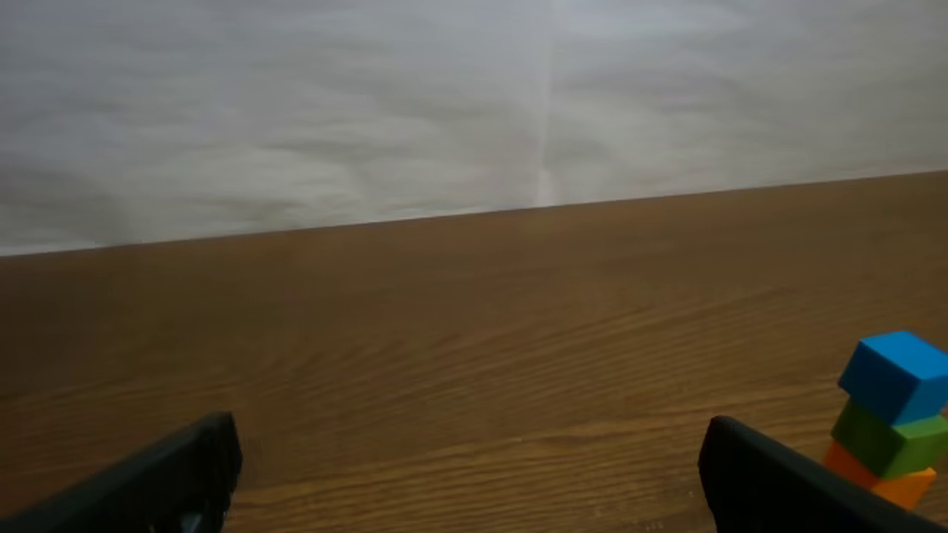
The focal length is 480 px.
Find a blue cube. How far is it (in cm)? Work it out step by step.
Position in the image: (893, 379)
Edges: (877, 415), (922, 340)
Size in pixels = √((922 − 877)² + (415 − 340)²) = 87 px
Real size ≈ 4.0 cm
Depth = focal length × real size / size in pixels = 480 × 4.0 / 87 = 22.1 cm
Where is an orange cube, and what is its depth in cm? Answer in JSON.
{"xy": [904, 489], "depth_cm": 22.0}
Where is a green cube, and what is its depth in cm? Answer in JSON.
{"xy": [896, 450], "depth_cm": 20.6}
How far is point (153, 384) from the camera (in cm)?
36.8
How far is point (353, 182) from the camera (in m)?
0.61
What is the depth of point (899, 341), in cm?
21.6
